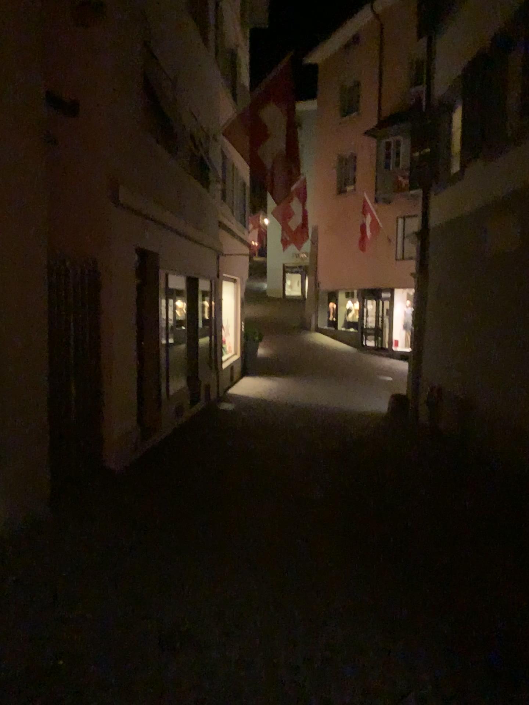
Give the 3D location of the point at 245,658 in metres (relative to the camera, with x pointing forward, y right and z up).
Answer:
(2.77, -0.09, -1.49)

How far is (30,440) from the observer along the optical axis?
4.48 m

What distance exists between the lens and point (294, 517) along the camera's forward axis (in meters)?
4.73

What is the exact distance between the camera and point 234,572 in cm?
368

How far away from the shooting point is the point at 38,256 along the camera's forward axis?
14.6 feet

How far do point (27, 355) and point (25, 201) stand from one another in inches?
44.9

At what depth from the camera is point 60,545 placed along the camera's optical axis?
395 cm

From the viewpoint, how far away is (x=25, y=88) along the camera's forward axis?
4223 millimetres

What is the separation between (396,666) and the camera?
2738 millimetres

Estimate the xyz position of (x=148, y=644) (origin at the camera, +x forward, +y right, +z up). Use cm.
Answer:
(287, -56, -147)

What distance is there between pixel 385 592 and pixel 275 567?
2.35 ft

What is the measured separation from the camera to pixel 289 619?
124 inches

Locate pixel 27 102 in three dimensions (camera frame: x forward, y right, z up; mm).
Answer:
(4262, -1718, 1770)

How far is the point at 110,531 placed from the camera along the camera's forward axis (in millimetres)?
4234

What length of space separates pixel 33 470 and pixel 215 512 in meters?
1.46
